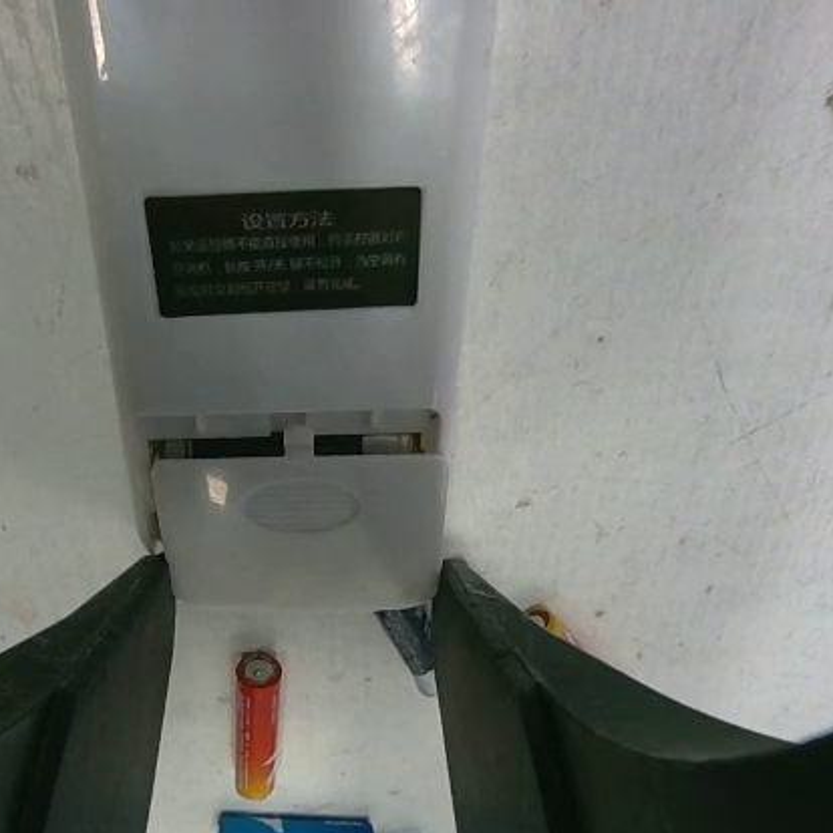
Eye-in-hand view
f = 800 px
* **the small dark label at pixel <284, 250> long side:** 1.4 in.
